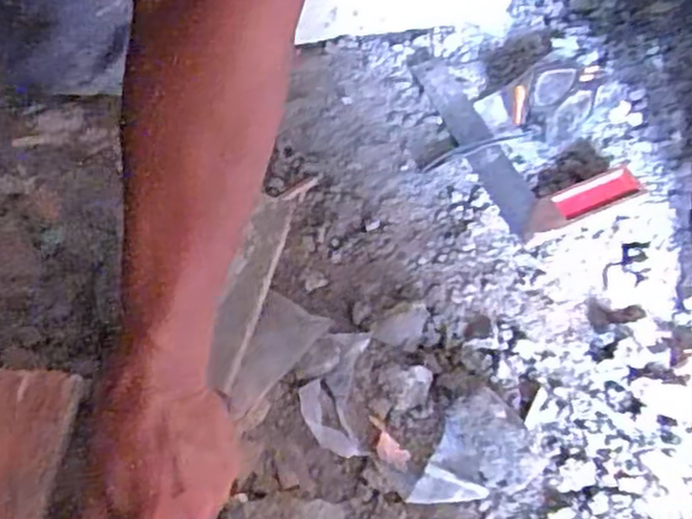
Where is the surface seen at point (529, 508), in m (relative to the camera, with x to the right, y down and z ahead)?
(0.132, 0.180, 0.558)

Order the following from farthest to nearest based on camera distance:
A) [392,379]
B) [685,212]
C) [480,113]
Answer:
[480,113] → [685,212] → [392,379]

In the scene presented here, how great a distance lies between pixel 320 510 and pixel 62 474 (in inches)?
7.23

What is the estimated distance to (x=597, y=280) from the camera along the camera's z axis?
0.687 m

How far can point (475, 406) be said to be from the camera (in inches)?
22.29

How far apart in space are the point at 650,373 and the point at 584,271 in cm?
11.1

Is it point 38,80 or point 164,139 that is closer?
point 164,139

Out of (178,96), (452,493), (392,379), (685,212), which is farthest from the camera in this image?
(685,212)

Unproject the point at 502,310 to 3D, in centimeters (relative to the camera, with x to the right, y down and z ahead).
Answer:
(13.4, 4.4, 65.8)

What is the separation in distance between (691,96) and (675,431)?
393 millimetres

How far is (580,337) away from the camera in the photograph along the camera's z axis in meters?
0.646

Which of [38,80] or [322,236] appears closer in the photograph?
[322,236]

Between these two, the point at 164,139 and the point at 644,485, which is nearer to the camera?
the point at 164,139

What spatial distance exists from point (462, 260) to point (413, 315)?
78mm

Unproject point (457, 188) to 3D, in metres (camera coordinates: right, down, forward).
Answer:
(0.111, -0.072, 0.760)

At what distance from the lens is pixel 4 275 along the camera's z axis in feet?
2.177

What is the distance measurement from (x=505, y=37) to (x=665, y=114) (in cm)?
20.3

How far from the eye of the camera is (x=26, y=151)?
0.803 metres

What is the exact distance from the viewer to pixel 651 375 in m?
0.622

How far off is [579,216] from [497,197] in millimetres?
80

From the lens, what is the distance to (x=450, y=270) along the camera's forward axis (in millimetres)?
695

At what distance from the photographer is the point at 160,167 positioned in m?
0.371

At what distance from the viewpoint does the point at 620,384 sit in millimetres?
620
